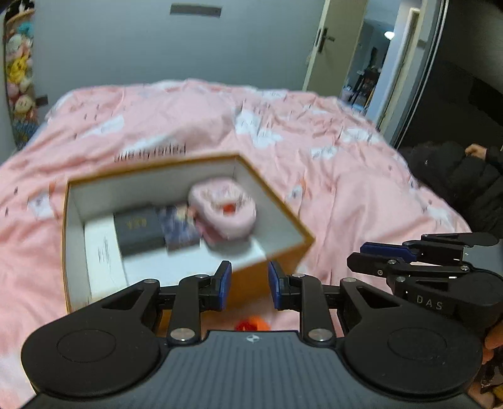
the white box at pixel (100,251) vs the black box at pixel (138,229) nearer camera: The white box.
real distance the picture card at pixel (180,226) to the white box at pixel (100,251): 5.4 inches.
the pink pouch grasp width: 4.2 inches.
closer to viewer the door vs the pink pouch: The pink pouch.
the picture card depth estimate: 14.4 inches.
